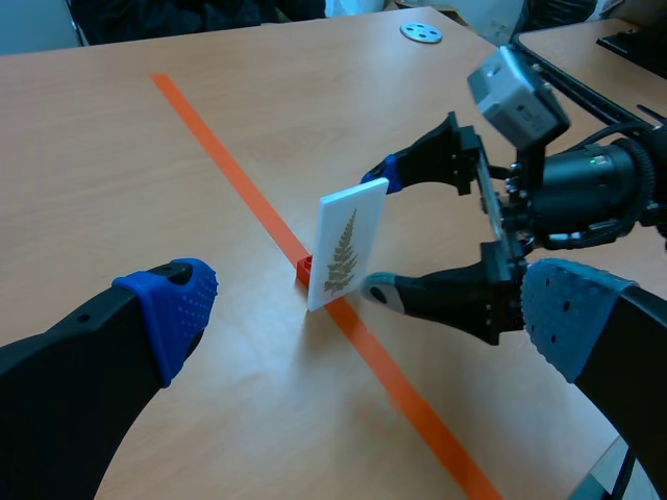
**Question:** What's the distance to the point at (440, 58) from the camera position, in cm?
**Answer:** about 62.4 cm

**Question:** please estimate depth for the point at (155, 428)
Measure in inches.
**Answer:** about 10.0 in

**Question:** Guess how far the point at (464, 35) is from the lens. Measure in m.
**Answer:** about 0.690 m

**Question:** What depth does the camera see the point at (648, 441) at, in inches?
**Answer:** about 3.0 in

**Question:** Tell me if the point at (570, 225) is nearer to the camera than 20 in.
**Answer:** yes

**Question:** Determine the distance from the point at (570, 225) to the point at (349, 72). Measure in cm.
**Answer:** about 41.2 cm

